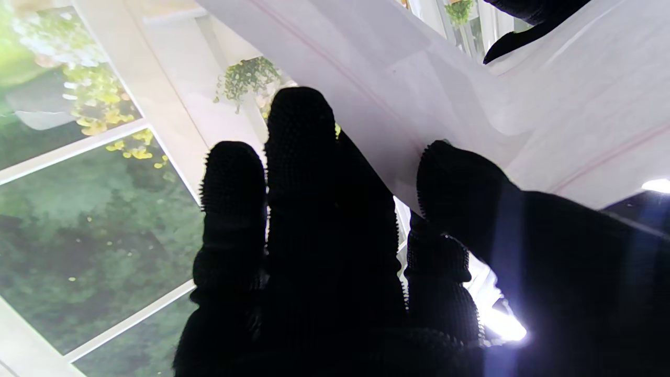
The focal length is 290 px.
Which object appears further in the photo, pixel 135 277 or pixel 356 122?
pixel 135 277

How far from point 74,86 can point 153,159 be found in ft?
0.344

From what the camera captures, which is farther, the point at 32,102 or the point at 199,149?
the point at 199,149

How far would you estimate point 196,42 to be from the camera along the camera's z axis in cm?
36.9

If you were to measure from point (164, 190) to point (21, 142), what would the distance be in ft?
0.453

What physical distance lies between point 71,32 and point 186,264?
0.986 ft

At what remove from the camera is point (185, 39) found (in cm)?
36.2

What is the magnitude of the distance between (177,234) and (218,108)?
0.598ft

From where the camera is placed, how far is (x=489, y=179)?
72 millimetres

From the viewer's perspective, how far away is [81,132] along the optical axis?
312 mm

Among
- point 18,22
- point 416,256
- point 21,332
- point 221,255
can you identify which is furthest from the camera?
point 21,332

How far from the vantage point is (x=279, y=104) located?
0.274 ft

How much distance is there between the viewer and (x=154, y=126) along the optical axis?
13.93 inches

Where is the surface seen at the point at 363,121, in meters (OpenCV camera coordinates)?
(0.008, -0.024, 0.108)

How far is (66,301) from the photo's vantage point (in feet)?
1.094

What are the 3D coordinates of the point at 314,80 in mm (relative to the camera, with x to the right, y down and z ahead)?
(-10, -39, 107)

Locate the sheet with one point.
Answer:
(445,89)

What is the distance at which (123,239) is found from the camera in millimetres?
355
